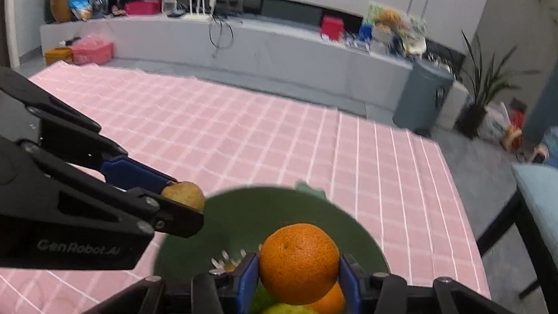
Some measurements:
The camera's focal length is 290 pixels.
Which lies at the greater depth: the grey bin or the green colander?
The grey bin
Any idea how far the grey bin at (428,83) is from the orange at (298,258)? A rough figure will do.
1492 millimetres
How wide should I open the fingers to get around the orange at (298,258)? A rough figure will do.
39 millimetres
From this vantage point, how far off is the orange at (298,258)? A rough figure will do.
136 millimetres
